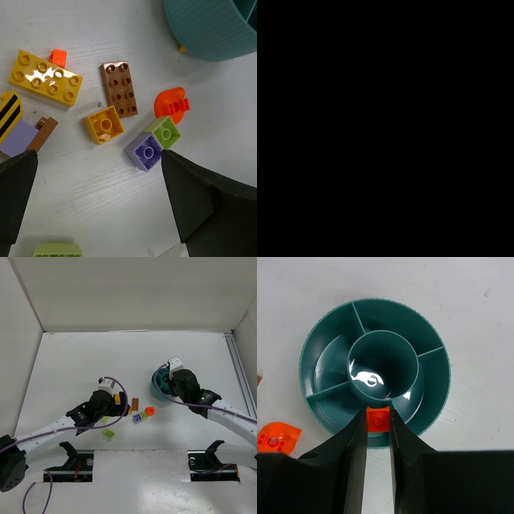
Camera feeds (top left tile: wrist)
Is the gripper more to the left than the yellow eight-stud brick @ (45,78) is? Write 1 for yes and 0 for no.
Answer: 0
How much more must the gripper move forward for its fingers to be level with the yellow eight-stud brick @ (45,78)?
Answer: around 8.1 cm
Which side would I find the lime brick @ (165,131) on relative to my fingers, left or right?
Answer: right
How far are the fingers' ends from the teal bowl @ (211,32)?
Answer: around 18.0 cm
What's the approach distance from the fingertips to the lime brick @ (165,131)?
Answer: around 7.6 cm
